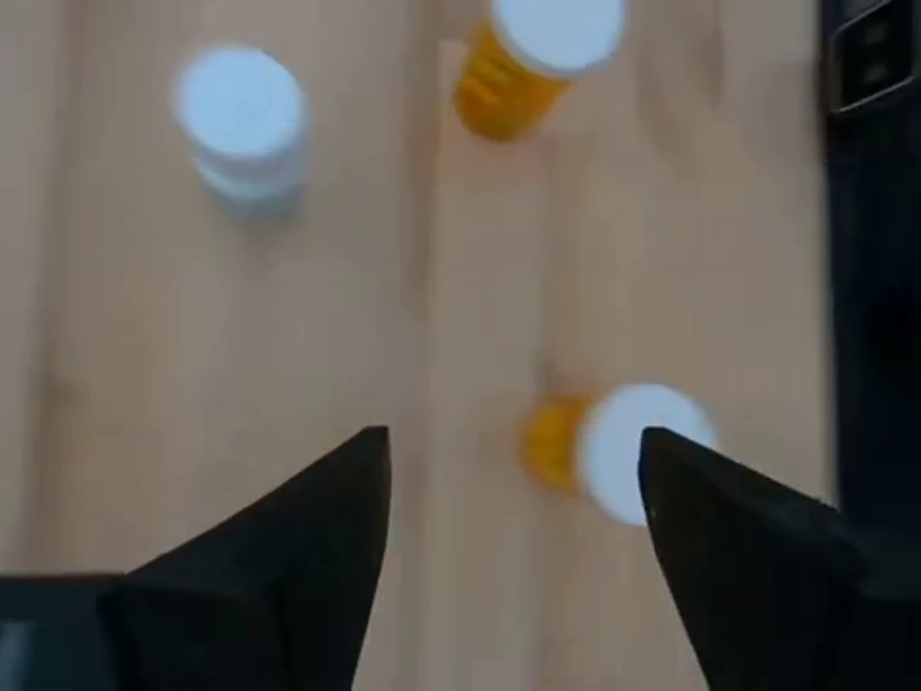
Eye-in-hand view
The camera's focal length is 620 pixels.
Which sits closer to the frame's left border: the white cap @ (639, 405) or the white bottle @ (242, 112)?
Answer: The white bottle.
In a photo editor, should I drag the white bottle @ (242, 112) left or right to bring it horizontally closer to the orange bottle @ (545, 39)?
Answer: Right.
